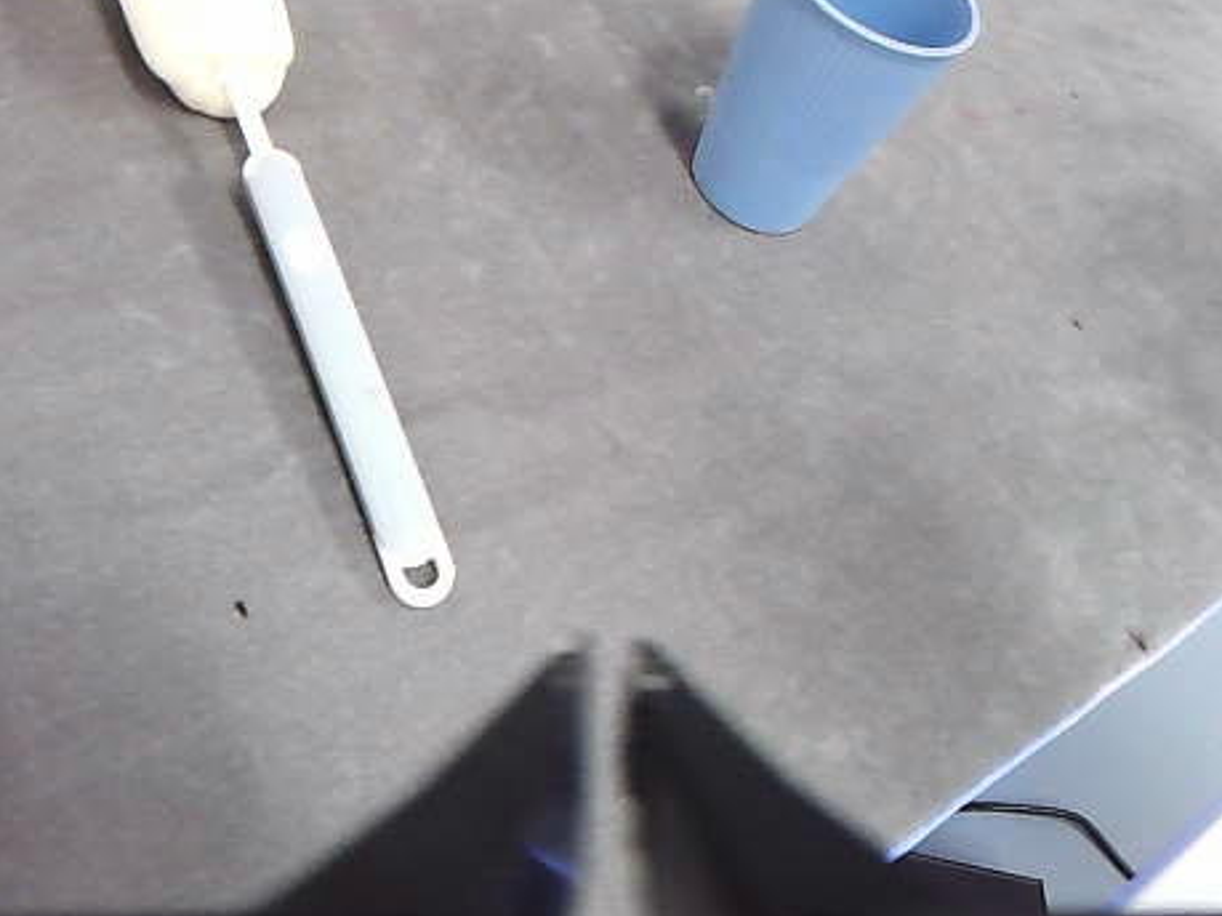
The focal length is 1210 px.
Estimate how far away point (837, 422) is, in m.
0.46
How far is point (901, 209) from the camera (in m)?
0.55
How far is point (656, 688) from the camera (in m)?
0.12
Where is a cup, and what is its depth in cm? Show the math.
Position in the image: (829, 65)
Edge pixels: (732, 41), (909, 108)
Apparent span = sqrt((909 - 732)^2 + (108 - 41)^2) = 189 px
True span ≈ 7.2 cm
Distance = focal length * true span / apparent span = 1210 * 7.2 / 189 = 46.1 cm
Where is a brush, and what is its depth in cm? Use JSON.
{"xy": [336, 358], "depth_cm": 37.6}
